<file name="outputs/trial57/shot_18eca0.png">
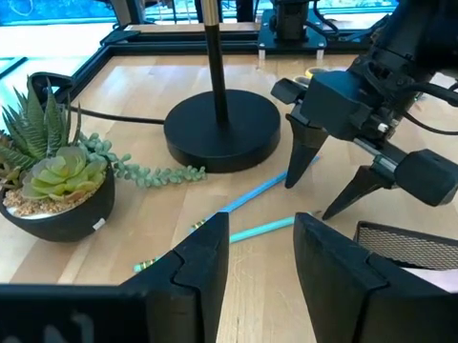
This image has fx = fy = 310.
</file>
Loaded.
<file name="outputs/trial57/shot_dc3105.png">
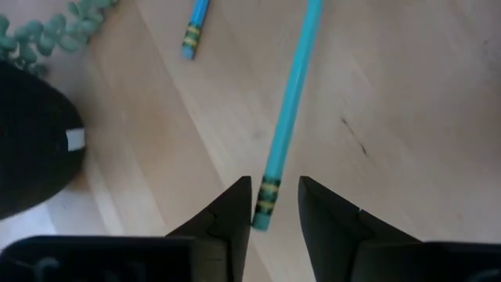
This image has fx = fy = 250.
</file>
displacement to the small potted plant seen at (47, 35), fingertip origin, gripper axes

Along the gripper's own axes, the small potted plant seen at (47, 35) is offset from the fingertips by 14.2 cm to the left, 6.5 cm up and 7.7 cm forward.

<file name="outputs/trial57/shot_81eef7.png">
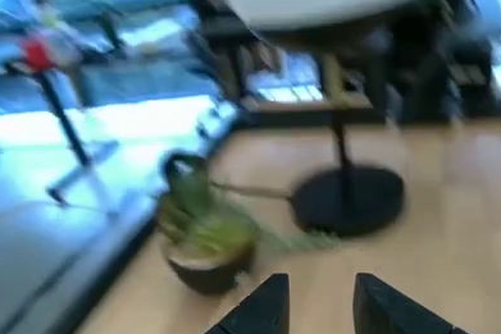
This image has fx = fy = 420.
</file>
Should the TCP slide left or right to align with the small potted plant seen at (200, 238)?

For alignment with the small potted plant seen at (200, 238), the direction of travel is left.

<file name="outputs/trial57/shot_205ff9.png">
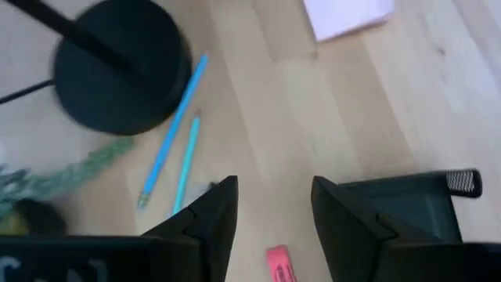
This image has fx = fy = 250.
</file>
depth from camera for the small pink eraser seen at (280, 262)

The camera sees the small pink eraser seen at (280, 262) at a depth of 23.7 cm.

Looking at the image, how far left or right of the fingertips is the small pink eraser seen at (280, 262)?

The side offset from the fingertips to the small pink eraser seen at (280, 262) works out to 1.5 cm to the right.

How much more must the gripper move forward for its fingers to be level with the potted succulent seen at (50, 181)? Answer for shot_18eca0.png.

In the gripper's forward direction, the gap from the tips to the potted succulent seen at (50, 181) measures 15.2 cm.

